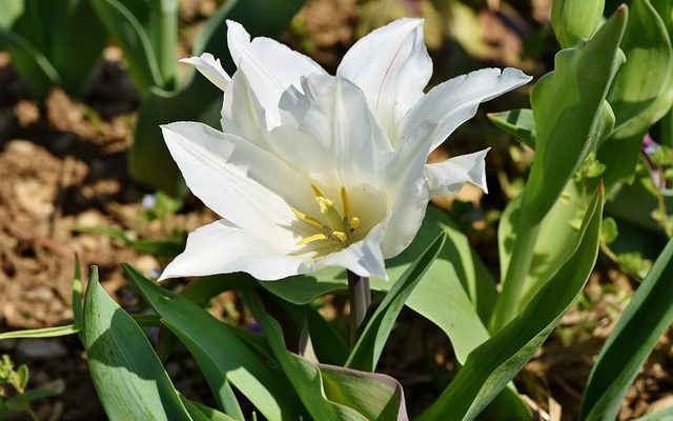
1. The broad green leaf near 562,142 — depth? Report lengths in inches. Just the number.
18.2
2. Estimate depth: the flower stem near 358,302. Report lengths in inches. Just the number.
18.7
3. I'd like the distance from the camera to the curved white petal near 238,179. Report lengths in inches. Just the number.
17.6
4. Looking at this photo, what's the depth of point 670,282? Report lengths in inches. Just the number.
18.6
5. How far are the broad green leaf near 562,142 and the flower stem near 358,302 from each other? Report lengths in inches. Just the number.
3.3
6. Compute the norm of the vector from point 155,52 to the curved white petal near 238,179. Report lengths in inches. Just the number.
8.8
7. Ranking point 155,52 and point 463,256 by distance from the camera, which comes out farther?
point 155,52
